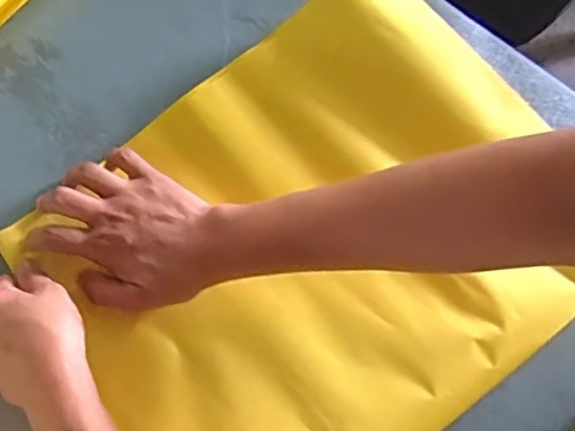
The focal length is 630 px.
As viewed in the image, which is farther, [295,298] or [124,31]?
[124,31]

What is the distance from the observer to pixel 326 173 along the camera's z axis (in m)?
0.457

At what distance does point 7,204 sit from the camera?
437mm

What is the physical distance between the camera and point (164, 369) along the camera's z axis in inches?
16.21

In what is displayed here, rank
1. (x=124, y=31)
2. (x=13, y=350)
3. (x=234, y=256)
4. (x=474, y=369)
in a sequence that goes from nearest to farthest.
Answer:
(x=13, y=350)
(x=234, y=256)
(x=474, y=369)
(x=124, y=31)

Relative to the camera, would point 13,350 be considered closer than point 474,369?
Yes

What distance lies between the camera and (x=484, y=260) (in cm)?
36.4

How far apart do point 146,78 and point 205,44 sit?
56mm

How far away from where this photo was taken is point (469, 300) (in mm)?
447

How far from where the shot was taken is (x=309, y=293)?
1.431 ft

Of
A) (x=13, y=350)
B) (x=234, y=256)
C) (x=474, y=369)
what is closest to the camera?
(x=13, y=350)

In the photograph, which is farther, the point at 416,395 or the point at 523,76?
the point at 523,76

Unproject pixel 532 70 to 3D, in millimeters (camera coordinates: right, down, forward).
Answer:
(186, -114, 538)

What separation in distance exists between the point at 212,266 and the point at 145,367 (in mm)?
83

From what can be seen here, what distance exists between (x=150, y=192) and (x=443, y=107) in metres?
0.213

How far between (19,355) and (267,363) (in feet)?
0.521

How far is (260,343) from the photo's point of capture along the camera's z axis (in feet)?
1.393

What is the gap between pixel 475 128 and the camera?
0.466 m

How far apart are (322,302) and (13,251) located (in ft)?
0.718

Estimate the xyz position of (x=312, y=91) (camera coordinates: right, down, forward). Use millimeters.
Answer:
(16, -90, 467)

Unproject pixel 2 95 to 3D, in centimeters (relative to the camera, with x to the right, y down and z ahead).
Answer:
(-22.0, -9.4, 45.7)

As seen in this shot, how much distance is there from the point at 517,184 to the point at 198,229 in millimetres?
180

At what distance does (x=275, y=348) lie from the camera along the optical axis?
0.425 meters
